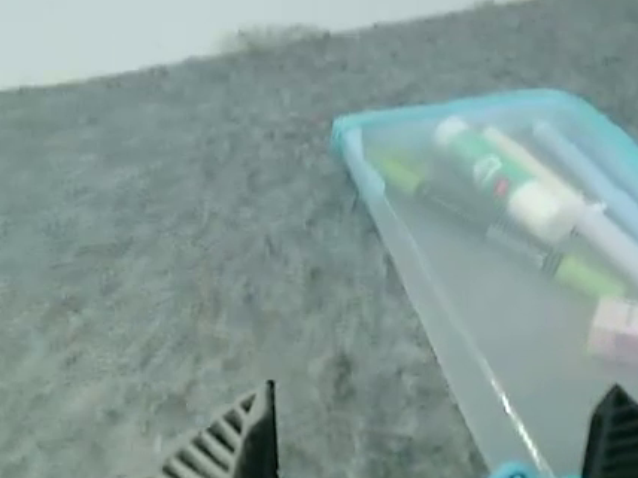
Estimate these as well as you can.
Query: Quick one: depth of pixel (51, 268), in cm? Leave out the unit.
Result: 30.2
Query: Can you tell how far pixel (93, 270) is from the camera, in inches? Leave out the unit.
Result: 11.7
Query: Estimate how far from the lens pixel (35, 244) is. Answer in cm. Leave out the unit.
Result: 31.5
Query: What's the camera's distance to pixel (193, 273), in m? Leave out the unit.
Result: 0.290
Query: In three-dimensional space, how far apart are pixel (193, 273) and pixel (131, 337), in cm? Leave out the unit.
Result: 3.9
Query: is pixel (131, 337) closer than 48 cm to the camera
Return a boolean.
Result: True
